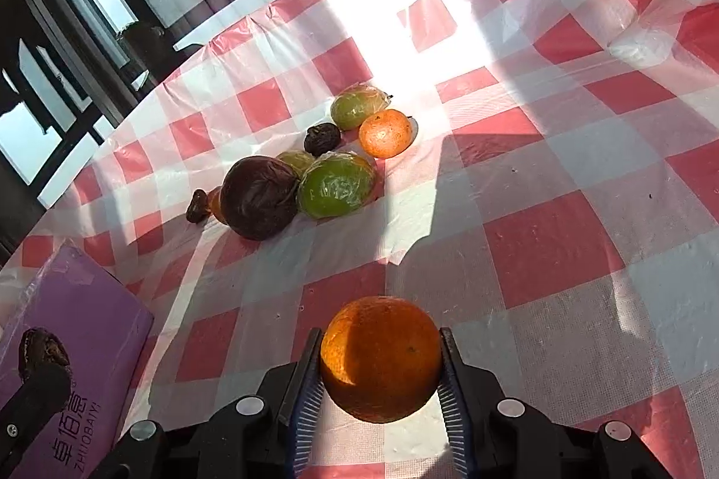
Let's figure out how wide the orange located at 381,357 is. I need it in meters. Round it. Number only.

0.03

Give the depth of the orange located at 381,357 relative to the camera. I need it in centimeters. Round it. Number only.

9

